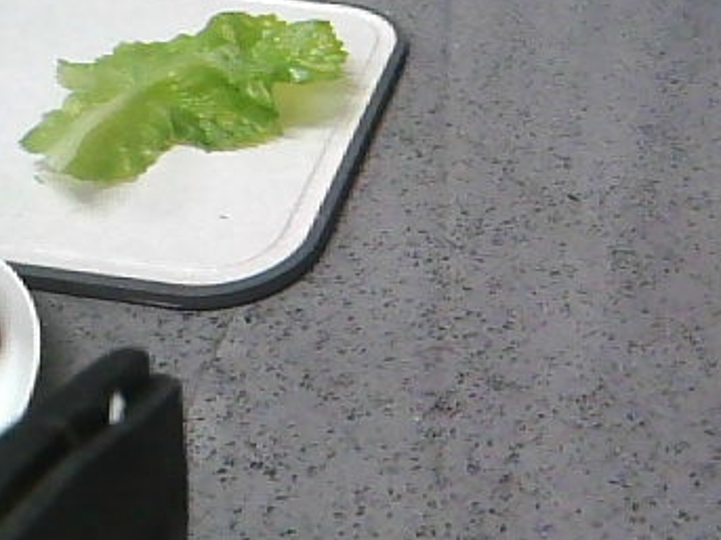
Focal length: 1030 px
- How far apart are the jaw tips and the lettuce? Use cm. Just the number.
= 39
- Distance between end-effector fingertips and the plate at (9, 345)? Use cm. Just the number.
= 29
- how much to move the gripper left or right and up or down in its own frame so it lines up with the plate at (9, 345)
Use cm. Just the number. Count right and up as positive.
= (-17, -12)
